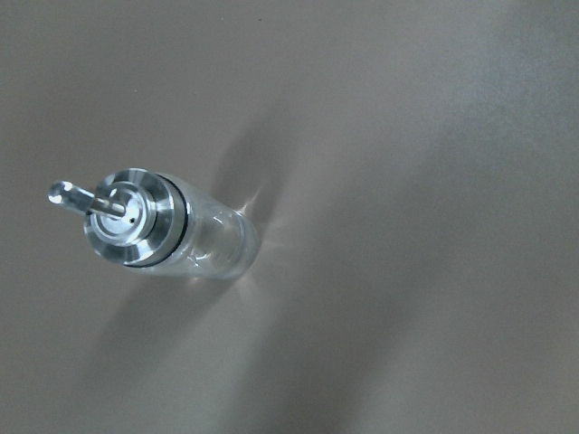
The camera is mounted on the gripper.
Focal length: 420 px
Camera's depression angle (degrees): 78
